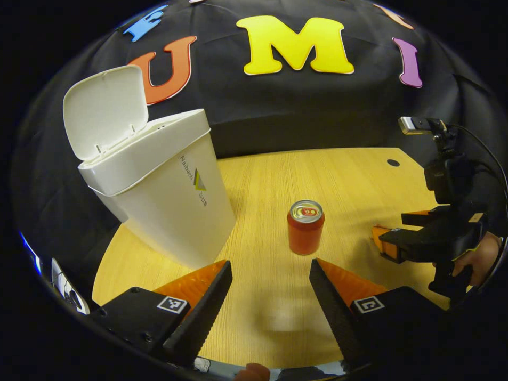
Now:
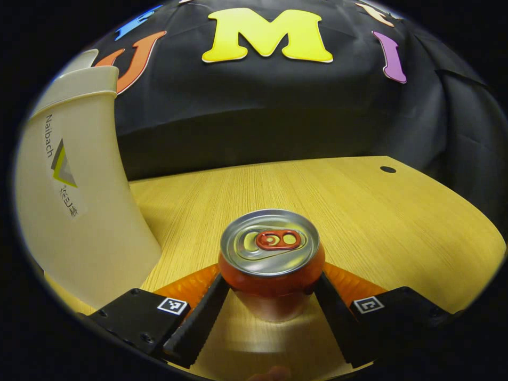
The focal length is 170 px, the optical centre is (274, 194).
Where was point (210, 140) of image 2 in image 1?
[256, 135]
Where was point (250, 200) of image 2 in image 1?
[288, 182]
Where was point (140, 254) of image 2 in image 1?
[227, 219]
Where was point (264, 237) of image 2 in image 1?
[304, 210]
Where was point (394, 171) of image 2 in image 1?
[398, 164]
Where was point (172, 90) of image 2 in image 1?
[221, 96]
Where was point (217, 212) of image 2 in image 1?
[268, 191]
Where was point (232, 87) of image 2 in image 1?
[271, 95]
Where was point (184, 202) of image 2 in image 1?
[242, 183]
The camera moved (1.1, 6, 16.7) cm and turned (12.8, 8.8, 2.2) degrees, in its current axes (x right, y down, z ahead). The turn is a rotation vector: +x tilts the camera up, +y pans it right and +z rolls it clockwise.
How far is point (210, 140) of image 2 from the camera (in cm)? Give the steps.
Same point in image 1: (256, 135)
Lens distortion: too large to triangulate
Depth by eye ~ 40.0 cm
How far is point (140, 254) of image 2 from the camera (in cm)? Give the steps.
Same point in image 1: (227, 219)
Lens distortion: too large to triangulate
Depth by eye ~ 14.6 cm
